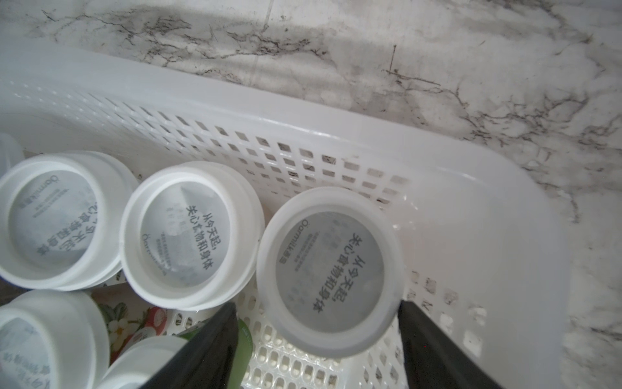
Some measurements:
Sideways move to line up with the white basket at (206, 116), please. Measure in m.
Left 0.046 m

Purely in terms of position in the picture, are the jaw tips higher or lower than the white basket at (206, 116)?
Lower

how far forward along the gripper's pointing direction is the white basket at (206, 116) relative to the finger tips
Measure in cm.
3.2 cm

